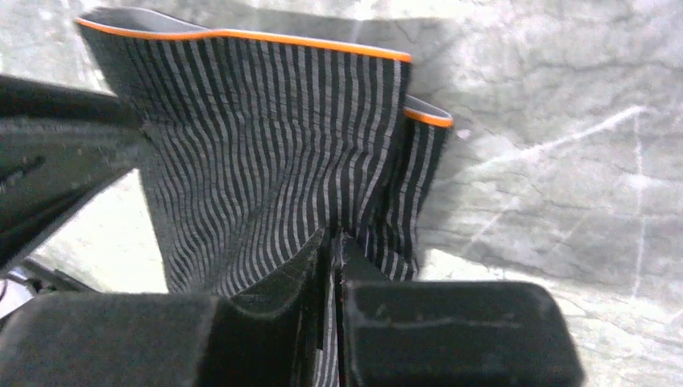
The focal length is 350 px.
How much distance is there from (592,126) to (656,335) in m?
0.079

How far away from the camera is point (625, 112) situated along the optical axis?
94mm

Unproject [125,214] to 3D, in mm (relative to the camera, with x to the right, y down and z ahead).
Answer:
(-171, 17, 266)

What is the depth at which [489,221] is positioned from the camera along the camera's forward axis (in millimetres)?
128

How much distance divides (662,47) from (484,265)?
8.7 cm

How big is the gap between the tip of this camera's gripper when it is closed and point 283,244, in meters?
0.036

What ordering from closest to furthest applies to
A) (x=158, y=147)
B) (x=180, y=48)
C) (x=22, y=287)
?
(x=180, y=48) < (x=158, y=147) < (x=22, y=287)

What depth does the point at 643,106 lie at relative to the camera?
0.092 meters

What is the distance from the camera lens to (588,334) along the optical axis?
13.1 cm

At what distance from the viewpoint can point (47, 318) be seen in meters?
0.032

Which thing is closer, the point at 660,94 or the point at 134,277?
the point at 660,94

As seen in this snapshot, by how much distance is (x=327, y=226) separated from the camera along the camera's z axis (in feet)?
0.498

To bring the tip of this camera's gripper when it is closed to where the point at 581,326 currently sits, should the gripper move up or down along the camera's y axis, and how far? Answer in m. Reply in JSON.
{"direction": "down", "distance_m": 0.032}

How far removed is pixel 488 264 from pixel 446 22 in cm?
8.9

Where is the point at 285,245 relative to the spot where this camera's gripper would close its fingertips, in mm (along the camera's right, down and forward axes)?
(-25, 8, 23)

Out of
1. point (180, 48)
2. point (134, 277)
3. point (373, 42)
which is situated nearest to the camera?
point (373, 42)

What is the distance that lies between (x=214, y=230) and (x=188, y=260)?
4.3 cm

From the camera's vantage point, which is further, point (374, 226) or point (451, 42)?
point (374, 226)

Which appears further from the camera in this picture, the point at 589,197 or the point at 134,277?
the point at 134,277

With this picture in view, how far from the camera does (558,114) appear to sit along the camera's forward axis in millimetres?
102

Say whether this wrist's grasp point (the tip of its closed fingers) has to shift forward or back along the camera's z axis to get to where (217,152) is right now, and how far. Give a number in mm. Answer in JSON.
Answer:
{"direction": "forward", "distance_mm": 19}

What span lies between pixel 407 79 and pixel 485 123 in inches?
1.15

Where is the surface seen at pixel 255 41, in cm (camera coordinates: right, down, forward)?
(-3.3, -5.4, 12.5)

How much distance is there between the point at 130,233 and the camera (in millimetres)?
280

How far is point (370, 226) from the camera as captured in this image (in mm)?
145

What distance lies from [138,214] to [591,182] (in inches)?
10.86

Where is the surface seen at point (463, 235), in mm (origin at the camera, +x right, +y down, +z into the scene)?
(45, 17, 136)
